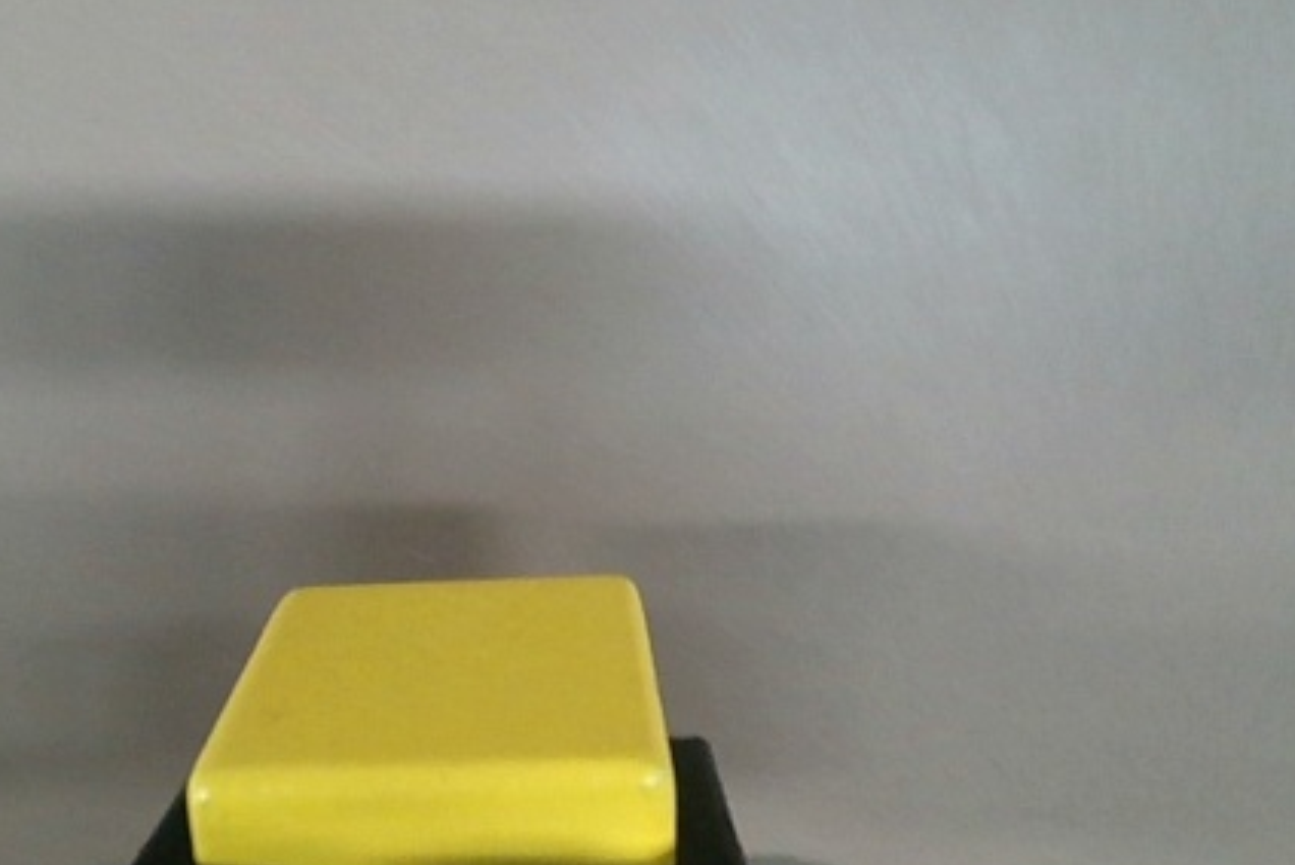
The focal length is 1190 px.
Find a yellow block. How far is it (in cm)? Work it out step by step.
Position in the image: (438, 802)
Opposite edges: (193, 839), (673, 839)
Apparent size = 673 - 193 = 480 px
Actual size ≈ 5.0 cm
Depth = focal length · actual size / apparent size = 1190 · 5.0 / 480 = 12.4 cm
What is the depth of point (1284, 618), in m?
0.217
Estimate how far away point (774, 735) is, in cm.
22.4
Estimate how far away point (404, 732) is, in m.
0.131
